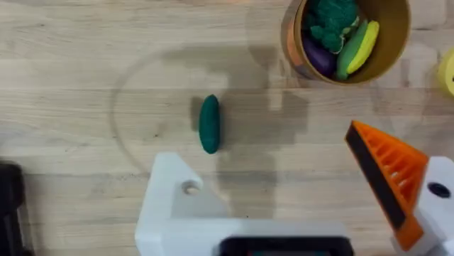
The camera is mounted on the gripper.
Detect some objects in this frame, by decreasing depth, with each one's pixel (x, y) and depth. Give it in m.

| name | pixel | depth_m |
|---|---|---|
| yellow round object | [445, 75] | 0.416 |
| dark green toy cucumber | [209, 120] | 0.392 |
| purple toy eggplant | [324, 61] | 0.367 |
| green toy broccoli | [328, 22] | 0.352 |
| brown bowl | [393, 16] | 0.327 |

